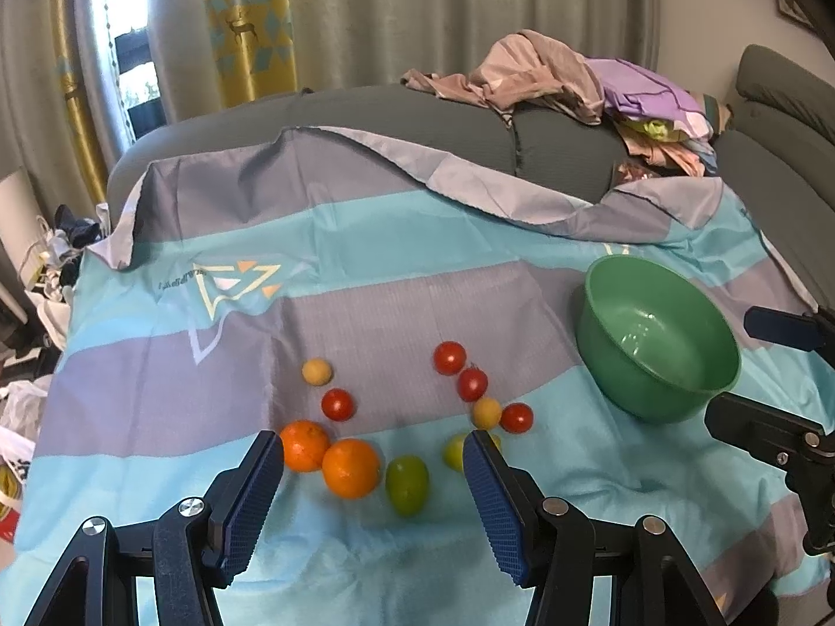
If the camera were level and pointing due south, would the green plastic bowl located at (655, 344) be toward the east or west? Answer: west
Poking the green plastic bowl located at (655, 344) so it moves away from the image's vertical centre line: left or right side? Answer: left
